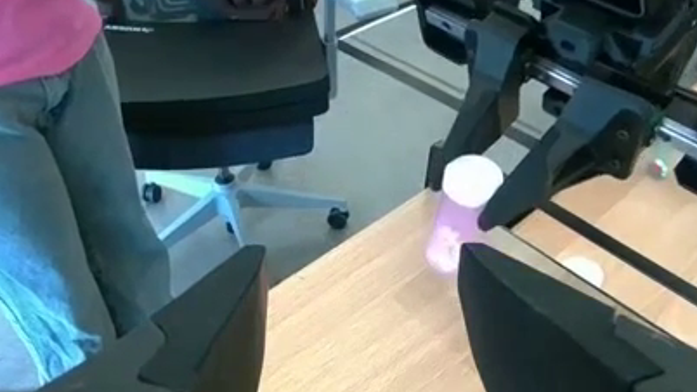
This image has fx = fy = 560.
Of the point at (420, 283) and the point at (19, 115), nearest the camera position is the point at (420, 283).
Measured in 3D, the distance from the point at (200, 241) to the point at (207, 156) is 510 millimeters.
The camera is separated from the point at (207, 156) by 1192 millimeters.
From where the picture was taken, the point at (207, 54) is about 1235 millimeters away.
The additional distance from the camera to the point at (200, 241), beyond the point at (625, 328), is 1560 millimeters.
